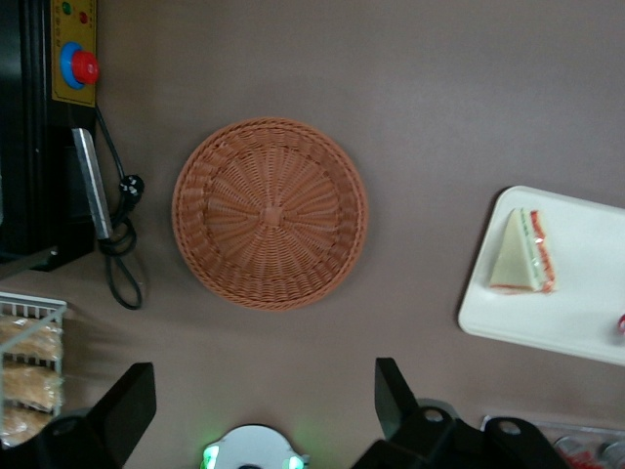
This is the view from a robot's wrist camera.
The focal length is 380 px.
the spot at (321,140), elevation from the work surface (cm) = 5
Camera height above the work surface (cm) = 61
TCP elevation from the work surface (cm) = 47
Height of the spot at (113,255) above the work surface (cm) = 2
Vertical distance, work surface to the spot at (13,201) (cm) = 14
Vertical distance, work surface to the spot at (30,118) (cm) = 13
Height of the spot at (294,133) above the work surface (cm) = 5
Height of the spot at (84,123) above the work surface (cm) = 5
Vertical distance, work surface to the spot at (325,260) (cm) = 2
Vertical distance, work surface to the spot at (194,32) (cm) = 0
